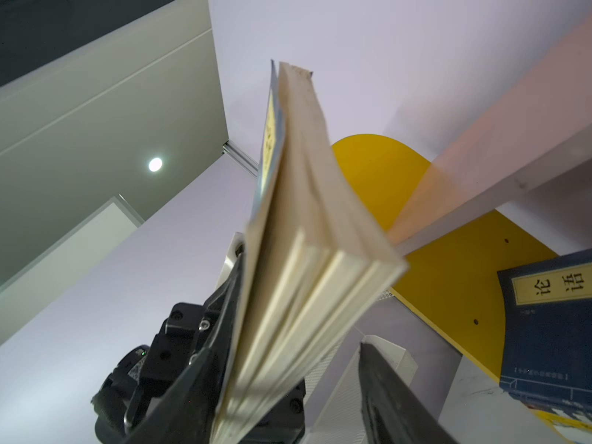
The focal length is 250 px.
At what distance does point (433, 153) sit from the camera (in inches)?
16.23

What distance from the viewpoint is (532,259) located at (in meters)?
0.349

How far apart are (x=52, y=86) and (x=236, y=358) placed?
1809 millimetres

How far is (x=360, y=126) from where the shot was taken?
1.538ft

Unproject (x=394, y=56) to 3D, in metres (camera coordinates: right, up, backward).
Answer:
(0.138, 0.219, -0.351)

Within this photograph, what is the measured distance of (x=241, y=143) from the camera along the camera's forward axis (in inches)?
31.57

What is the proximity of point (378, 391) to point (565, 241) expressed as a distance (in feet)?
1.598

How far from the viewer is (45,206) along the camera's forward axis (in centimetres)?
147.5

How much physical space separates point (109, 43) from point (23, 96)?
1.598ft

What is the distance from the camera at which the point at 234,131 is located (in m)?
0.783

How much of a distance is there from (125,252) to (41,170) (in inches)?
47.96

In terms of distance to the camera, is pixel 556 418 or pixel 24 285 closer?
pixel 556 418

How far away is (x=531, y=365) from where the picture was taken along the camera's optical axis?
262 millimetres

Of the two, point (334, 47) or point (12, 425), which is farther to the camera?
point (12, 425)

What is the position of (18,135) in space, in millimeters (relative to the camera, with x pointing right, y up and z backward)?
(-1410, 412, -1191)

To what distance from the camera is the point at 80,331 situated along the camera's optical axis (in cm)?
62.2

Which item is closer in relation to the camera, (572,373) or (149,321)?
(572,373)

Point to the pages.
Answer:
(303, 268)
